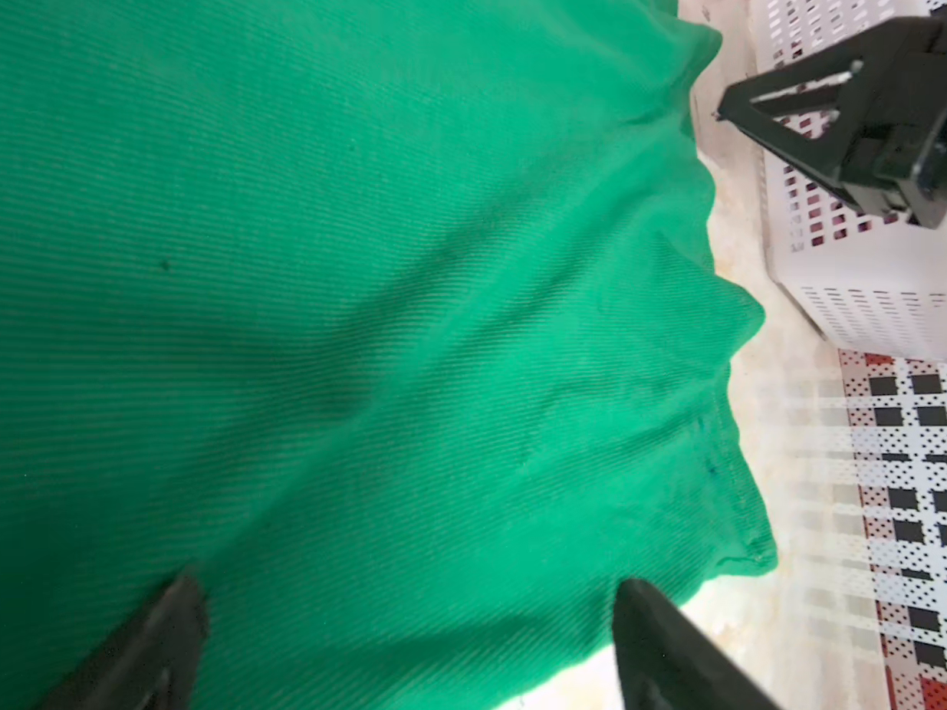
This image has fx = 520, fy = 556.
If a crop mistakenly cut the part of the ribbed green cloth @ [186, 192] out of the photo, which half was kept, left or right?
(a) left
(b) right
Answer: b
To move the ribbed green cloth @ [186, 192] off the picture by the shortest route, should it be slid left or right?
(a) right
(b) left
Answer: b
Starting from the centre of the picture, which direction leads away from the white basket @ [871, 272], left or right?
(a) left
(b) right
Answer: a
